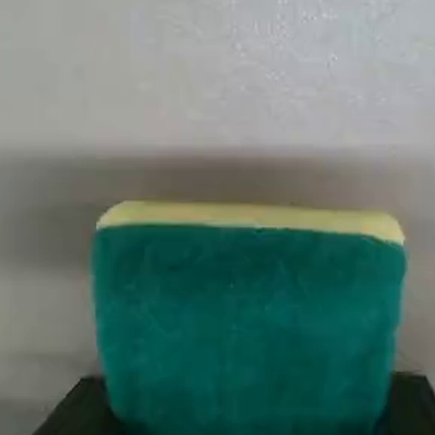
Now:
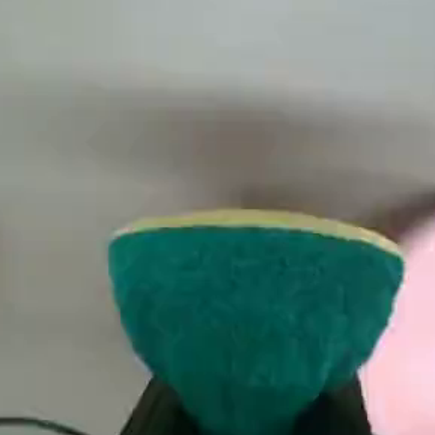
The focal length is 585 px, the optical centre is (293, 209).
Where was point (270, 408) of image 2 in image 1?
moved
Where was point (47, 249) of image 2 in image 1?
out of view
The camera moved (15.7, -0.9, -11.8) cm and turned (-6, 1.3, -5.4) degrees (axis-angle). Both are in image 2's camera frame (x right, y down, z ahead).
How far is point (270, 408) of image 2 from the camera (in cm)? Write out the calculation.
In image 1: it moved, so can't triangulate
Estimated depth ≈ 12.2 cm
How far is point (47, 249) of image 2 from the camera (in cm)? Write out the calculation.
In image 1: out of view, so can't triangulate
Estimated depth ≈ 27.3 cm
